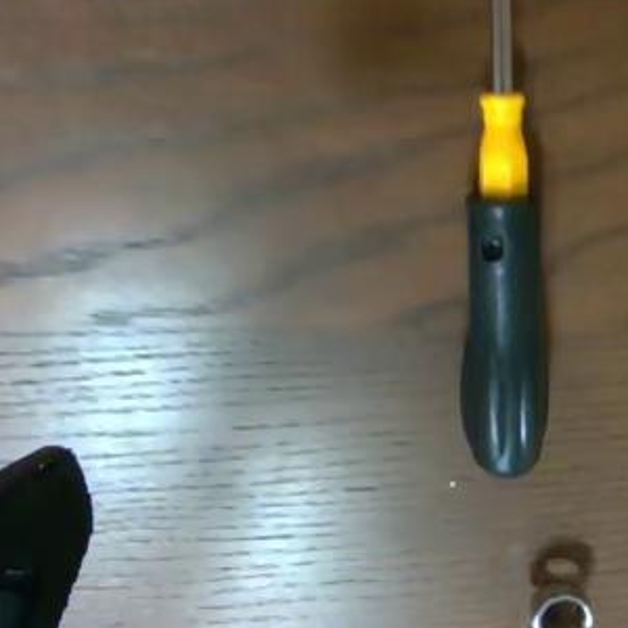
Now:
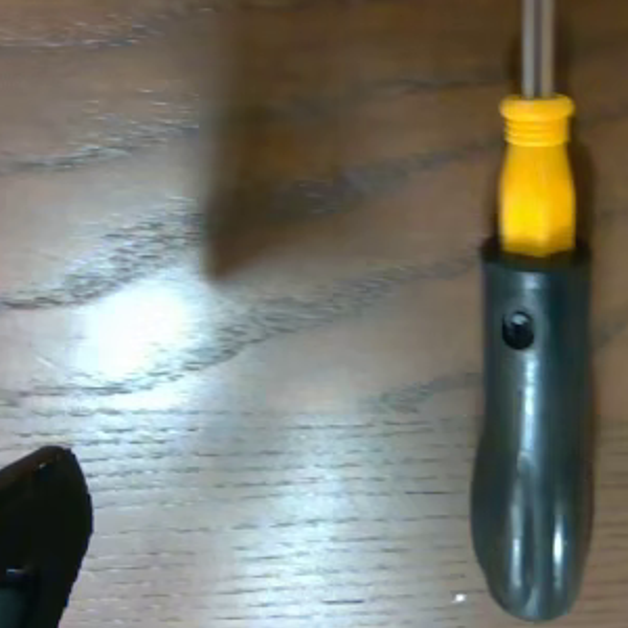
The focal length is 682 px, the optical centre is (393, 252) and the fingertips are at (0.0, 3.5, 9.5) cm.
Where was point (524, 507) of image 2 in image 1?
[498, 376]
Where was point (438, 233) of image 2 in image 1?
[436, 190]
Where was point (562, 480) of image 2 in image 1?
[525, 361]
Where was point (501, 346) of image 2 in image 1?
[480, 260]
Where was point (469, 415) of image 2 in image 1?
[458, 330]
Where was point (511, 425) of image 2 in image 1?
[489, 316]
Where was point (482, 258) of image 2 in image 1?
[467, 202]
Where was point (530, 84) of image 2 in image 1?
[498, 84]
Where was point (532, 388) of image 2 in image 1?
[502, 288]
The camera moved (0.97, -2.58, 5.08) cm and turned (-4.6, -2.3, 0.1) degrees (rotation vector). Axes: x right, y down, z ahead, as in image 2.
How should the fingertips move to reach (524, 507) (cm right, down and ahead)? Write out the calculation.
Same point in image 1: (498, 376)
Lens distortion: small
With the camera's turn undone = (498, 376) rotated by (4.6, 2.3, -0.1) degrees = (525, 321)
Disparity in y = 321 - 507 = -186 px
Pixels from centre = 321 - 252 = 69 px
Depth = (focal length * move down - pixels from centre * move ahead) / disparity = (682 * (-2.58) - 69 * 5.08) / (-186) = (-1759.56 - 350.52) / (-186) = -2110.08 / (-186) = 11.3 cm
Right of the camera = (x - centre x) * depth / focal length = (524 - 393) * 11.3 / 682 = 2.2 cm
Down from the camera = (y - centre y) * depth / focal length = (507 - 252) * 11.3 / 682 = 4.2 cm
From the fingertips = (right, down, depth) - fingertips = (2.2, 4.2, 11.3) - (0.0, 3.5, 9.5) = (2.2, 0.7, 1.8) cm
Would closing now pinch that exact spot? maybe
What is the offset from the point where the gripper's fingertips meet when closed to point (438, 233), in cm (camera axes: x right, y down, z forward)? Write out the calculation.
Same point in image 1: (436, 190)
Lens distortion: small
With the camera's turn undone = (436, 190) rotated by (4.6, 2.3, -0.1) degrees = (464, 134)
Disparity in y = 134 - 233 = -99 px
Pixels from centre = 134 - 252 = -118 px
Depth = (focal length * move down - pixels from centre * move ahead) / disparity = (682 * (-2.58) - (-118) * 5.08) / (-99) = (-1759.56 - (-599.44)) / (-99) = -1160.12 / (-99) = 11.7 cm
Right of the camera = (x - centre x) * depth / focal length = (438 - 393) * 11.7 / 682 = 0.8 cm
Down from the camera = (y - centre y) * depth / focal length = (233 - 252) * 11.7 / 682 = -0.3 cm
From the fingertips = (right, down, depth) - fingertips = (0.8, -0.3, 11.7) - (0.0, 3.5, 9.5) = (0.8, -3.8, 2.2) cm
Would closing now pinch that exact spot? no
